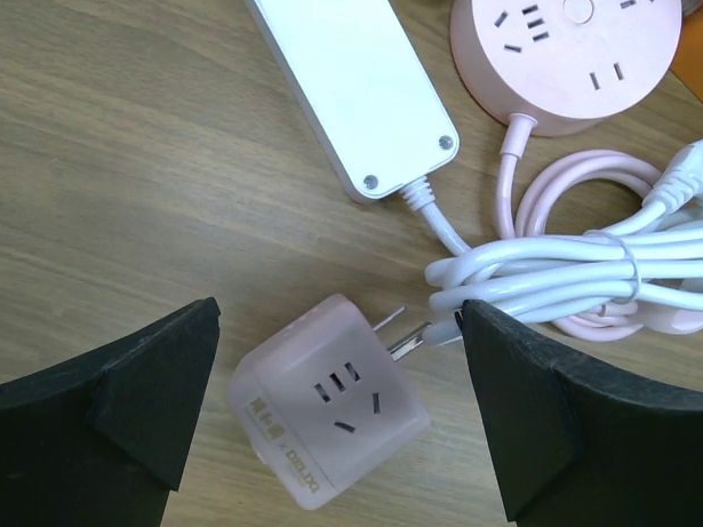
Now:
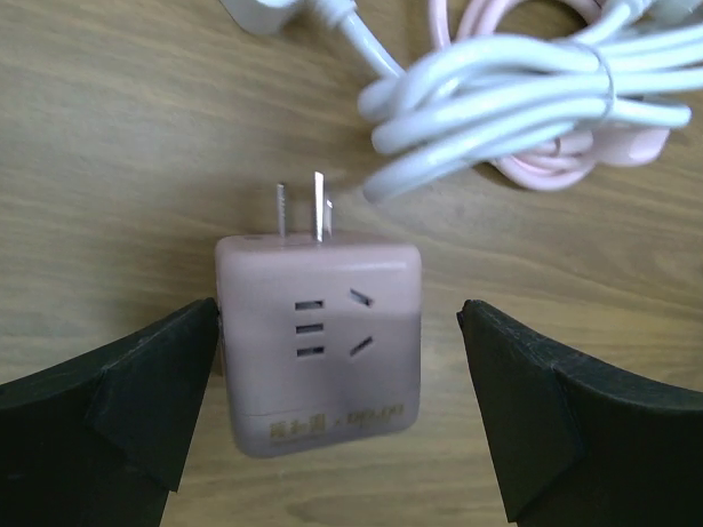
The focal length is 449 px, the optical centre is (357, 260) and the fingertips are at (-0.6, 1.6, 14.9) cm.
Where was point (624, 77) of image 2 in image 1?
[651, 266]
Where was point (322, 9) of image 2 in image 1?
[409, 198]
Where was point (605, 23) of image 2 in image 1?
[641, 216]
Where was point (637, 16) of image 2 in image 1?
[673, 210]
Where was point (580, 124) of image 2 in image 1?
[612, 299]
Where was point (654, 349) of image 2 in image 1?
out of view
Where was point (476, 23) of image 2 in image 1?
[533, 205]
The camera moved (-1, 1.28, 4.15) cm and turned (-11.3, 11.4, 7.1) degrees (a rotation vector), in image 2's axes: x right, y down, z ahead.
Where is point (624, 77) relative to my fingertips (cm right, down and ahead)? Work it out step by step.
Match in image 1: (651, 266)
Lens distortion: small
Without the rotation = (651, 266) rotated by (11.3, -11.4, -7.1) degrees = (535, 152)
Shift in x = 535 - 624 = -89 px
Pixels from centre = 535 - 357 = 178 px
Depth = (focal length * move right - pixels from centre * move ahead) / shift = (449 * (-1) - 178 * 4.15) / (-89) = (-449 - 738.7) / (-89) = -1187.7 / (-89) = 13.3 cm
Right of the camera = (x - centre x) * depth / focal length = (624 - 357) * 13.3 / 449 = 7.9 cm
Down from the camera = (y - centre y) * depth / focal length = (77 - 260) * 13.3 / 449 = -5.4 cm
From the fingertips = (right, down, depth) - fingertips = (7.9, -5.4, 13.3) - (-0.6, 1.6, 14.9) = (8.5, -7.0, -1.6) cm
Would closing now pinch that exact spot? no
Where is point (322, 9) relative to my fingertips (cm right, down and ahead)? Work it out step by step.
Match in image 1: (409, 198)
Lens distortion: small
Without the rotation = (409, 198) rotated by (11.3, -11.4, -7.1) degrees = (305, 103)
Shift in y = 103 - 9 = 94 px
Pixels from centre = 103 - 260 = -157 px
Depth = (focal length * move down - pixels from centre * move ahead) / shift = (449 * 1.28 - (-157) * 4.15) / 94 = (574.72 - (-651.55)) / 94 = 1226.27 / 94 = 13.0 cm
Right of the camera = (x - centre x) * depth / focal length = (322 - 357) * 13.0 / 449 = -1.0 cm
Down from the camera = (y - centre y) * depth / focal length = (9 - 260) * 13.0 / 449 = -7.3 cm
From the fingertips = (right, down, depth) - fingertips = (-1.0, -7.3, 13.0) - (-0.6, 1.6, 14.9) = (-0.4, -8.9, -1.9) cm
Would closing now pinch that exact spot? no
